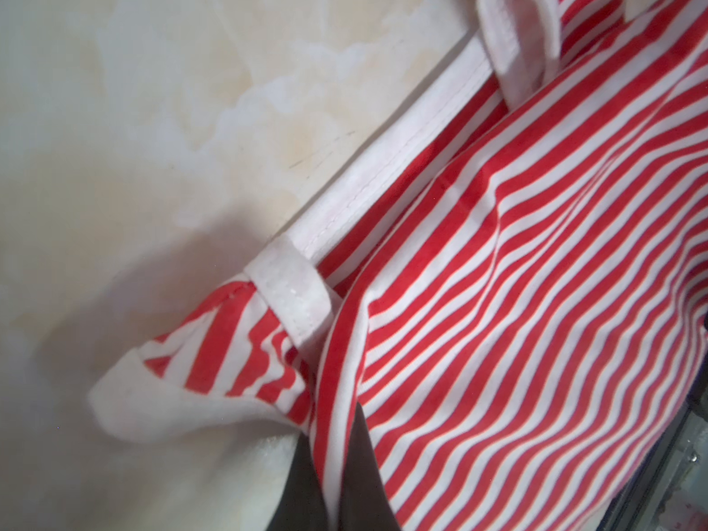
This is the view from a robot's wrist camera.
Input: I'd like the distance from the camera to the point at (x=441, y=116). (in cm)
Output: Close to 10 centimetres.
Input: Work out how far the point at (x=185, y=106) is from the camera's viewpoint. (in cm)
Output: I'd say 7 centimetres.
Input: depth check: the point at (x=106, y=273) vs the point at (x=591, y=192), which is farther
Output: The point at (x=591, y=192) is deeper.
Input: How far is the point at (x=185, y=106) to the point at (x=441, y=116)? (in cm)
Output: Estimated: 7 centimetres.
